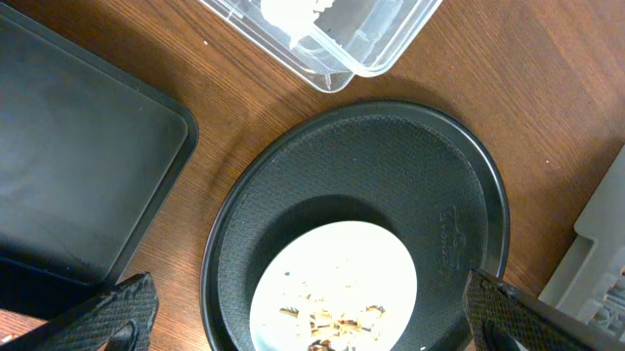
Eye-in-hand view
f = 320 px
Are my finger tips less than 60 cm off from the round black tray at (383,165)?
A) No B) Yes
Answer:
B) Yes
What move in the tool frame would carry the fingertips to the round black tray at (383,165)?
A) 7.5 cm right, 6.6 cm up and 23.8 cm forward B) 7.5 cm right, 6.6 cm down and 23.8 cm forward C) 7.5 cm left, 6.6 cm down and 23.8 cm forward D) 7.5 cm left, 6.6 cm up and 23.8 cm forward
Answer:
B) 7.5 cm right, 6.6 cm down and 23.8 cm forward
